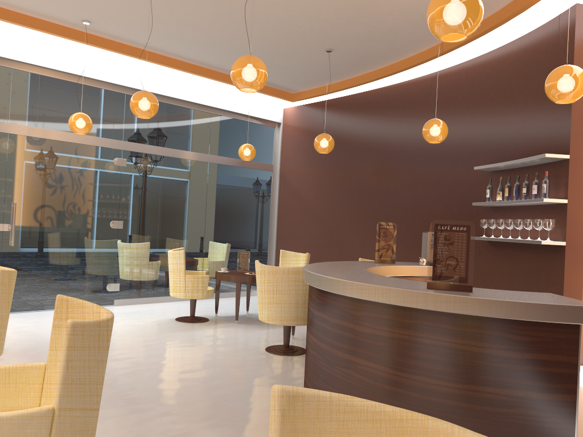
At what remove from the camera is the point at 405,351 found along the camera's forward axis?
2961mm

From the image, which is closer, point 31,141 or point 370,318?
point 370,318

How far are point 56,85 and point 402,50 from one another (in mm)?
5038

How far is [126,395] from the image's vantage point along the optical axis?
4.07 meters

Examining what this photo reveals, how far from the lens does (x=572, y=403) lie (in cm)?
267

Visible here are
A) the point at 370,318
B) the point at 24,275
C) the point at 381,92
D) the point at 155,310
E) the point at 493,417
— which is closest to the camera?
the point at 493,417

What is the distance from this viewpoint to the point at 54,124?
24.1ft

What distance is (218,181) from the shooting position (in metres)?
9.36

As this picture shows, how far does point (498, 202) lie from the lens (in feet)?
19.0

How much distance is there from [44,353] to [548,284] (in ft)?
17.2

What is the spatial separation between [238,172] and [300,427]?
8.54 meters

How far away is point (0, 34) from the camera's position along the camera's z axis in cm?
678

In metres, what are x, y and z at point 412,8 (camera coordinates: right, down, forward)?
(1.40, -2.42, 5.82)

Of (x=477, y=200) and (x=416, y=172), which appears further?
(x=416, y=172)

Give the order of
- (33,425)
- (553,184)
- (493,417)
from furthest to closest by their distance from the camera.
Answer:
(553,184)
(493,417)
(33,425)

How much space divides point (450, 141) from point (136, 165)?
4905 millimetres

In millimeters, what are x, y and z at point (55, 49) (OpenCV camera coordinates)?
(-3394, -2428, 7261)

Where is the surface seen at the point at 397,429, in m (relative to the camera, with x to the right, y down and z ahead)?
(0.26, 0.53, 1.26)

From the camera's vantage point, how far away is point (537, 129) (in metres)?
5.58

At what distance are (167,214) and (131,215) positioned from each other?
661mm

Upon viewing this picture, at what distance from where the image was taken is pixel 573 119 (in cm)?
503

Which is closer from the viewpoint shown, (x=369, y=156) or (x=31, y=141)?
(x=31, y=141)

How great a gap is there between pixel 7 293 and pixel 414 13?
512 cm
